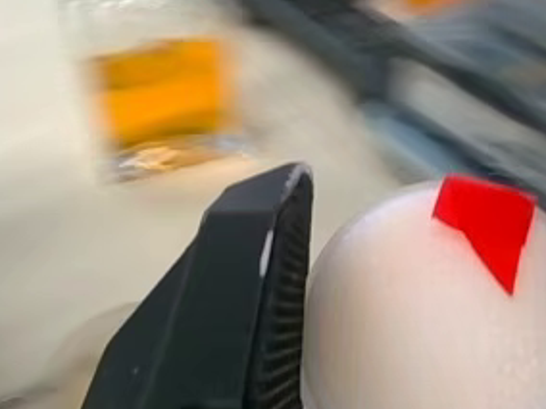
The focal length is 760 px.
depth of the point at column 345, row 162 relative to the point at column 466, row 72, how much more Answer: 3.5 inches
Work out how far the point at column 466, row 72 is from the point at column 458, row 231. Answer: 13.9 inches
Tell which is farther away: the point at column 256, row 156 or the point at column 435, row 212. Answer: the point at column 256, row 156
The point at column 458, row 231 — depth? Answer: 3.4 inches
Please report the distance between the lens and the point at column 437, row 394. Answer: 3.2 inches
